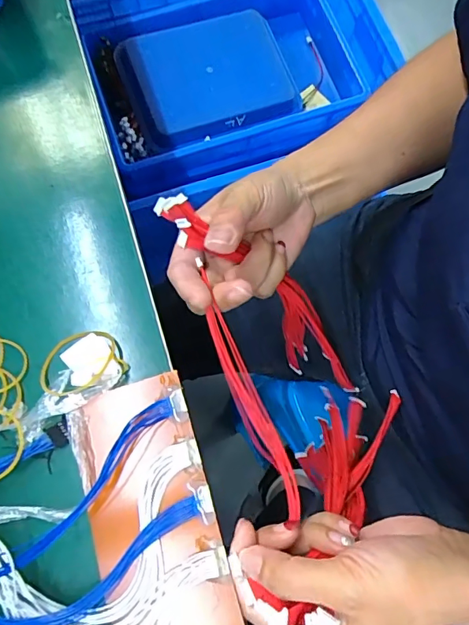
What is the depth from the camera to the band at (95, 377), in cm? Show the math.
Edges: (39, 378), (119, 347)
Actual size across the view ≈ 5.7 cm
Size in the image = √((119 - 39)² + (378 - 347)²) = 86 px
Focal length ≈ 460 px
Distance from the camera = focal length × actual size / size in the image = 460 × 5.7 / 86 = 30.5 cm
